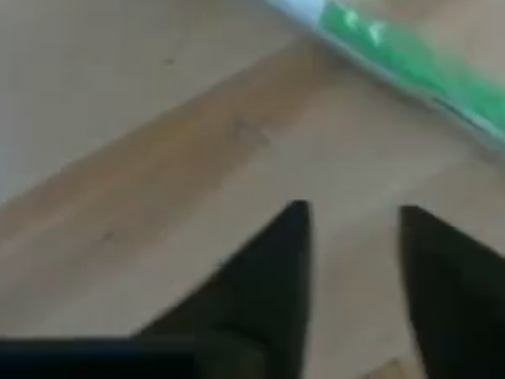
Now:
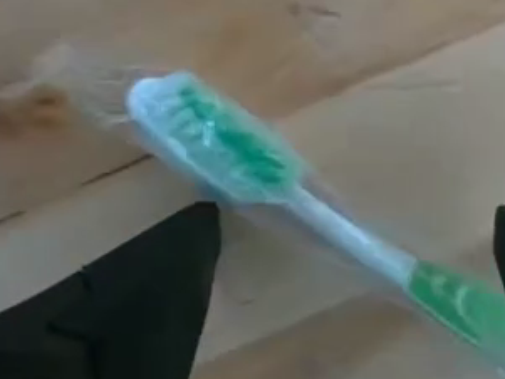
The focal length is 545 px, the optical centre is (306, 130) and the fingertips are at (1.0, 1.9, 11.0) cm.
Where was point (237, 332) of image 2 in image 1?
[157, 101]
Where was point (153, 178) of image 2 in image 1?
out of view
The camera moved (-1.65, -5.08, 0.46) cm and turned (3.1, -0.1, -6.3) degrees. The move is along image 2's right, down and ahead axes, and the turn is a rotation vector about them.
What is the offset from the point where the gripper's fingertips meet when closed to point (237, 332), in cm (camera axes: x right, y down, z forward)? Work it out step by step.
In image 1: (157, 101)
Lens distortion: small
Corrected for the turn = (157, 101) rotated by (-3.1, 0.1, 6.3) degrees = (161, 114)
Shift in y = 114 - 332 = -218 px
Pixels from centre = 114 - 130 = -16 px
Depth = (focal length * move down - pixels from centre * move ahead) / shift = (545 * (-5.08) - (-16) * 0.46) / (-218) = (-2768.6 - (-7.36)) / (-218) = -2761.24 / (-218) = 12.7 cm
Right of the camera = (x - centre x) * depth / focal length = (237 - 306) * 12.7 / 545 = -1.6 cm
Down from the camera = (y - centre y) * depth / focal length = (332 - 130) * 12.7 / 545 = 4.7 cm
Offset = (right, down, depth) - fingertips = (-1.6, 4.7, 12.7) - (1.0, 1.9, 11.0) = (-2.6, 2.8, 1.7) cm
Would closing now pinch that exact spot? no
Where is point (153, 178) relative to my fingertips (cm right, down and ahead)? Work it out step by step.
In image 1: out of view, so can't triangulate
Depth ≈ 11.0 cm
Right of the camera = (x - centre x) * depth / focal length = (153 - 306) * 11.0 / 545 = -3.1 cm
Down from the camera = (y - centre y) * depth / focal length = (178 - 130) * 11.0 / 545 = 1.0 cm
Offset = (right, down, depth) - fingertips = (-3.1, 1.0, 11.0) - (1.0, 1.9, 11.0) = (-4.1, -0.9, 0.0) cm
Would closing now pinch that exact spot? maybe
